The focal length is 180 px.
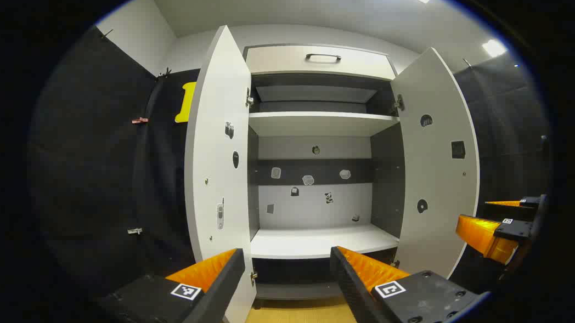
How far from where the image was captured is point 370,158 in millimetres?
723

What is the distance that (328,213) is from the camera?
27.75 inches

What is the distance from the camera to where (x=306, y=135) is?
72.4 centimetres

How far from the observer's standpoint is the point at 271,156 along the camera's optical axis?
0.73 meters

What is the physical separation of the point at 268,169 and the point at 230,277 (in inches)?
24.85

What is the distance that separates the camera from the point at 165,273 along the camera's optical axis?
67.4 centimetres

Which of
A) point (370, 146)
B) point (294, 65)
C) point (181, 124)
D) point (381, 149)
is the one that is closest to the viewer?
point (294, 65)

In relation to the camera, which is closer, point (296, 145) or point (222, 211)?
point (222, 211)

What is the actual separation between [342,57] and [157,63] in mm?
1347

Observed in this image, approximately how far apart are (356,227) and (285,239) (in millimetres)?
305

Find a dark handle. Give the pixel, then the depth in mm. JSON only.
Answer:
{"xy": [322, 57], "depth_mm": 477}

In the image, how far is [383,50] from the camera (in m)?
1.07

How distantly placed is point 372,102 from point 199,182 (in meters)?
0.72

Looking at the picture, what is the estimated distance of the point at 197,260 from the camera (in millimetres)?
188

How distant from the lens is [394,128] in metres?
0.51

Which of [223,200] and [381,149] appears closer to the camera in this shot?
[223,200]

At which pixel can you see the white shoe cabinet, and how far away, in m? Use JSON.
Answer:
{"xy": [313, 124], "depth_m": 0.588}

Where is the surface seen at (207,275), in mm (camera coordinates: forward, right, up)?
(87, -55, -88)

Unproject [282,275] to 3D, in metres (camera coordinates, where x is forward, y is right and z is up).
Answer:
(0.528, -0.018, -0.483)
